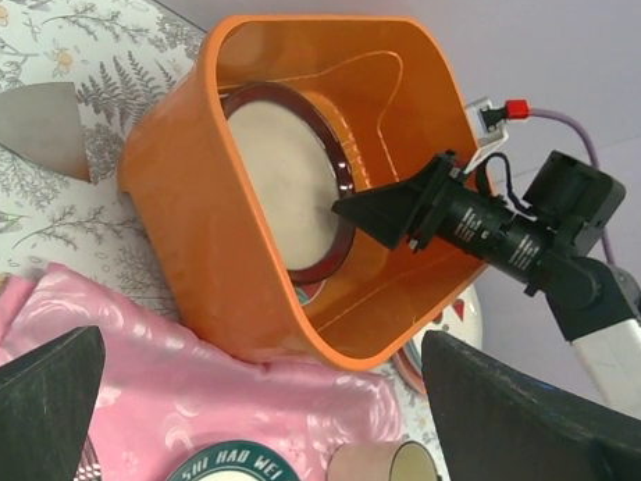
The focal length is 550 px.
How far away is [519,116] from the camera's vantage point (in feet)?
1.677

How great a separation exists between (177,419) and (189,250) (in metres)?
0.151

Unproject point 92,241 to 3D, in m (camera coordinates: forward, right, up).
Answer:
(0.438, -0.190, 0.000)

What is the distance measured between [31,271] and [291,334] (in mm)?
205

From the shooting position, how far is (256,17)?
402mm

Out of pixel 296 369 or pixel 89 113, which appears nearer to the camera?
pixel 89 113

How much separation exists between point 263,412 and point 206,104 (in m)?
0.307

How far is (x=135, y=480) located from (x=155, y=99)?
1.144ft

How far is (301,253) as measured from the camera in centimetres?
54.7

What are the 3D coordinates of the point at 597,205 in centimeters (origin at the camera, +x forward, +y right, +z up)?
(48.5, 23.2, 2.9)

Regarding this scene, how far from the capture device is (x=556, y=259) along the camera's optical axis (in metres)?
0.484

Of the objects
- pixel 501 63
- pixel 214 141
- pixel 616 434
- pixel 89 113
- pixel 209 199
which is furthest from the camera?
pixel 501 63

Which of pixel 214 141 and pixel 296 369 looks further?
pixel 296 369

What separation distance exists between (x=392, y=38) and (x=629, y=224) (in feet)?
1.540

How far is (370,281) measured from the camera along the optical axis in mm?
654

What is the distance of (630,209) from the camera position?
0.833 m

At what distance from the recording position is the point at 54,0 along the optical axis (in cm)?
46.9

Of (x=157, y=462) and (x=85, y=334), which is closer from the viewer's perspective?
(x=85, y=334)

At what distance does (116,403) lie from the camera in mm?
413

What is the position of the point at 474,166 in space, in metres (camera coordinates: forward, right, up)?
(0.537, 0.144, 0.069)

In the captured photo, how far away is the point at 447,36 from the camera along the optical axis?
25.98 inches

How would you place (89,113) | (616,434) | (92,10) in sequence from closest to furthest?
1. (616,434)
2. (89,113)
3. (92,10)

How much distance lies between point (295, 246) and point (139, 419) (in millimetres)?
219
